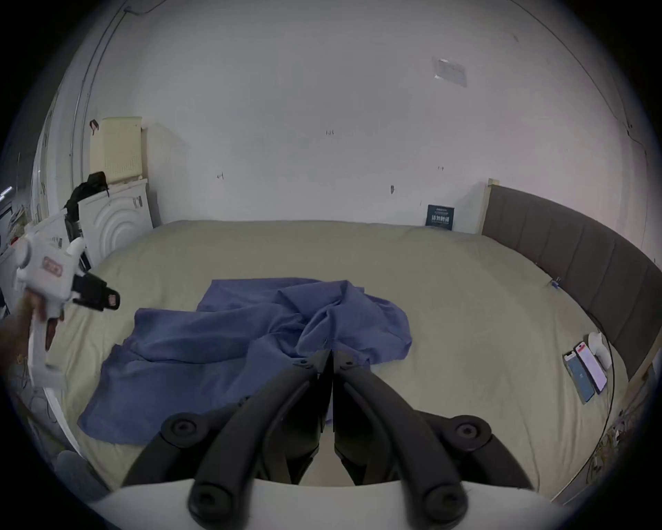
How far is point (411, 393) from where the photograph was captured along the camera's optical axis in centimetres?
21.6

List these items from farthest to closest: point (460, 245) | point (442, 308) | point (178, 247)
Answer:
point (460, 245) → point (178, 247) → point (442, 308)

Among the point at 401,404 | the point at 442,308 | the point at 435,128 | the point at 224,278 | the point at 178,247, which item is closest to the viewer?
the point at 401,404

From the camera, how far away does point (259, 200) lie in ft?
3.354

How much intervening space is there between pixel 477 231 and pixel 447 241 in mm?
498

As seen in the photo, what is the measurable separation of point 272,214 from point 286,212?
8.5cm

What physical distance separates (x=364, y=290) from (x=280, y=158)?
2.815 feet

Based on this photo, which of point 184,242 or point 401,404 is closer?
point 401,404

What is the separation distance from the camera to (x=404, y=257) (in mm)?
595

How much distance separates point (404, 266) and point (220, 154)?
1121mm

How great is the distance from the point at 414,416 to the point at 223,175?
4.123ft

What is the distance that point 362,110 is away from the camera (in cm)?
78.4

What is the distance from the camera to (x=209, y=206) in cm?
104.4

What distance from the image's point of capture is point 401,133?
2.697 feet

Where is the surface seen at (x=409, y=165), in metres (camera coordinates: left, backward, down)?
(-0.411, -0.898, -0.528)

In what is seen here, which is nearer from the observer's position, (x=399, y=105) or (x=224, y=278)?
(x=224, y=278)

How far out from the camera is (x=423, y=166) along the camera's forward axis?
891 mm

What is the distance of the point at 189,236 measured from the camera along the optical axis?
2.481 feet

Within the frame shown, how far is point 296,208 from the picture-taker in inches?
40.88

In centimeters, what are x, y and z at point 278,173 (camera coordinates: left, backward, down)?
(28.0, -95.1, -49.4)

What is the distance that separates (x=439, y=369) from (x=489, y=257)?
0.606m

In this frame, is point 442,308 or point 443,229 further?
point 443,229

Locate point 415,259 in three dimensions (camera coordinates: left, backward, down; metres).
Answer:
(-0.266, -0.580, -0.018)
